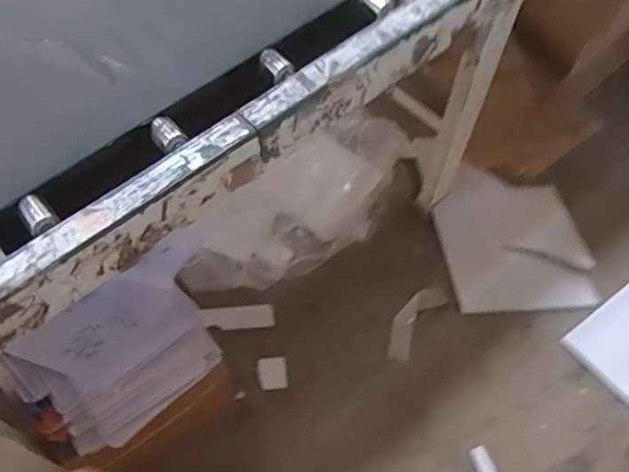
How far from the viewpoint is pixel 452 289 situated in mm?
1525

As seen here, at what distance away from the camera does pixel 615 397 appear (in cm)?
139.9

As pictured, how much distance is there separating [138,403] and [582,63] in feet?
4.92

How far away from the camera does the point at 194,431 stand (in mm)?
1339

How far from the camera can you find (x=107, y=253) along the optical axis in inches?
27.76

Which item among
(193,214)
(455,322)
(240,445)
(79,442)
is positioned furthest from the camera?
(455,322)

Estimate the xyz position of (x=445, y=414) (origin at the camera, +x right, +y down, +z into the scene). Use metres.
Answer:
(0.302, 0.417, 1.373)

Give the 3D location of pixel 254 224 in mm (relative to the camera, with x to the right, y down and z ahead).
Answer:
(-159, -29, 1481)

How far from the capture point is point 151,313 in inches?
40.28

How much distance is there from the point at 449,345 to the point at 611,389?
367mm

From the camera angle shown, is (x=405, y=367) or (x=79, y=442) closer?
(x=79, y=442)

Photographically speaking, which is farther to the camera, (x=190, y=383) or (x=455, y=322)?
(x=455, y=322)

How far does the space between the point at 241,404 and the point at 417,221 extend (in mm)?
681

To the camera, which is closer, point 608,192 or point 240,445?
point 240,445

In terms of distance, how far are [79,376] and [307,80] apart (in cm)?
63.2

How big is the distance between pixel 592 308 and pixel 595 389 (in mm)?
194

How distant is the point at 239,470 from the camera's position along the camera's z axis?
132.1cm

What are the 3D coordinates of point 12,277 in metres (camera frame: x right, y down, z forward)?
(-0.358, 0.049, 0.645)

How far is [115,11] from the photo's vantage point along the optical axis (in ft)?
4.57

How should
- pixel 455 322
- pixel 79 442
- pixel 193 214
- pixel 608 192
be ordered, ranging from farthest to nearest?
pixel 608 192, pixel 455 322, pixel 79 442, pixel 193 214

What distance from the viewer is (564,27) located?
1556mm

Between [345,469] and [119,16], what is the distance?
122.6 centimetres

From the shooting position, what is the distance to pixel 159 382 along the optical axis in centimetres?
100.8
